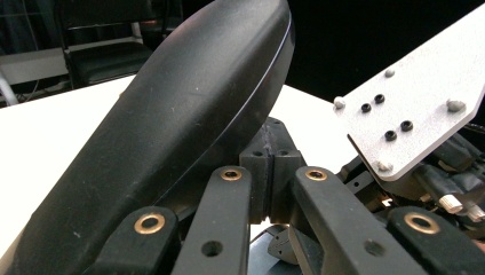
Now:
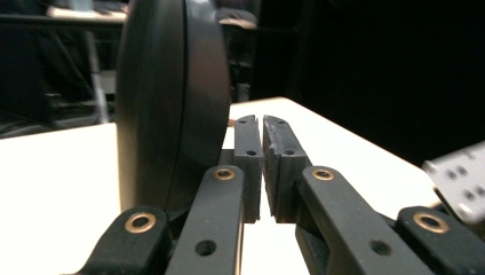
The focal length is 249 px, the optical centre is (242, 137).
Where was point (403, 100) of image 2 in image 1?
[340, 43]
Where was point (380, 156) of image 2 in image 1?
[313, 104]
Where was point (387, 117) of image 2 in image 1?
[327, 64]
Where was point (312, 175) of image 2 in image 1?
on the gripper
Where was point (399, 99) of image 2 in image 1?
[337, 43]
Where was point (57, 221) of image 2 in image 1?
out of view
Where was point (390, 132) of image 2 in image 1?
[333, 79]
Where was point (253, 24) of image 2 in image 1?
out of view
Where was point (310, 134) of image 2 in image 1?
hidden
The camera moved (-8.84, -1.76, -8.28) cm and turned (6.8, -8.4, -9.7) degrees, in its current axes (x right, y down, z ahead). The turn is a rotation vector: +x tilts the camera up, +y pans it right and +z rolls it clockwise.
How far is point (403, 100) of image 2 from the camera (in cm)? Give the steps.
Same point in image 1: (340, 43)
Lens distortion: small
Without the rotation = (340, 43) rotated by (-6.8, 8.4, 9.7) degrees = (394, 91)
Disparity in x = 394 - 403 = -9 px, too small to triangulate
Depth by eye ≈ 98.9 cm
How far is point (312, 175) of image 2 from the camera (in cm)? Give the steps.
Same point in image 1: it moves with the camera, so can't triangulate
Depth by eye ≈ 7.5 cm
